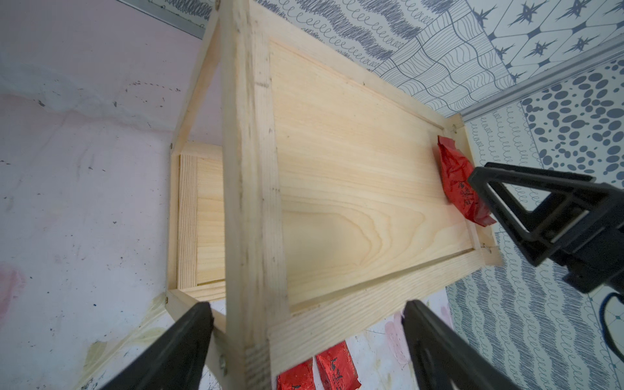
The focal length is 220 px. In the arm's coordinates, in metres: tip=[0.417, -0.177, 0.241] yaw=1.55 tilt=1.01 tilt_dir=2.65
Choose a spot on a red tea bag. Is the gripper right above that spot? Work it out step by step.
Red tea bag: pixel (458, 168)
Spot straight below the gripper: (298, 312)
Offset right in the image ≈ 0.189 m
Offset up in the image ≈ 0.117 m
Image right, in the arm's axes = (cos(yaw), sin(yaw)) = (cos(1.55), sin(1.55)) = (0.021, 1.000)
Image up, in the arm's axes = (-sin(yaw), cos(yaw)) = (-1.000, 0.021)
Move = offset right × image right + offset up × image up = 0.189 × (0.021, 1.000) + 0.117 × (-1.000, 0.021) = (-0.113, 0.191) m
Target = tip + move = (0.417, -0.177) + (-0.113, 0.191) = (0.304, 0.014) m
Distance to move = √((-0.113)² + 0.191²) = 0.222 m
Lined up (within 0.02 m)? 0.222 ≥ 0.02, so no
